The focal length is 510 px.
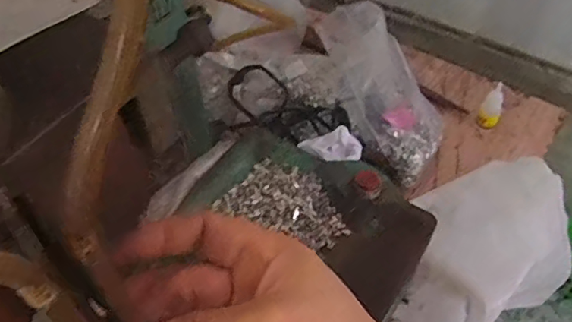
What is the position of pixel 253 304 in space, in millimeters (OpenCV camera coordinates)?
(-13, 59, 210)

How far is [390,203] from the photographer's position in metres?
0.464

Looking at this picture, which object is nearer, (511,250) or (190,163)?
(190,163)

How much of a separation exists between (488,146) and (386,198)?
0.313 m

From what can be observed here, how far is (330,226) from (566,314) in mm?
1015

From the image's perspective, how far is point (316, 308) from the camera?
21.2 centimetres

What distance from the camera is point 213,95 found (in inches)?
26.82

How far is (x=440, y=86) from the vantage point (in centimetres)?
81.9

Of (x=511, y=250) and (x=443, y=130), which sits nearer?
(x=511, y=250)

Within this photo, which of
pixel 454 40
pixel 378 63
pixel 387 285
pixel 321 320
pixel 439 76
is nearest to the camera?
pixel 321 320

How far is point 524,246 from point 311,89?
0.304m

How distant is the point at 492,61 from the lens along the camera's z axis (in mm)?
1737

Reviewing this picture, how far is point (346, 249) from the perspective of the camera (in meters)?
0.454

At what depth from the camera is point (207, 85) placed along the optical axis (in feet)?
2.260

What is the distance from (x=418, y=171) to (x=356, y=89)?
0.119m

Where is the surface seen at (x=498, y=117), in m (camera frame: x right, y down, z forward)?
(0.303, -0.062, 0.735)

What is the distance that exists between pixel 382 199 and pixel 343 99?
201 mm

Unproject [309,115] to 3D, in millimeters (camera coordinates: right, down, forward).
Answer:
(29, -57, 631)

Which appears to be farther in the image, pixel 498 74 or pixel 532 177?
pixel 498 74

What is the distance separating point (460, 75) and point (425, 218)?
439mm

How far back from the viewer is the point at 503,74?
176.7cm

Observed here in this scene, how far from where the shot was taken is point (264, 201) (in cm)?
46.6

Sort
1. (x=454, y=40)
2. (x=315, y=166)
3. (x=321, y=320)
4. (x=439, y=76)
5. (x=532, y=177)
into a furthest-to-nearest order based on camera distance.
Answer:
(x=454, y=40), (x=439, y=76), (x=532, y=177), (x=315, y=166), (x=321, y=320)
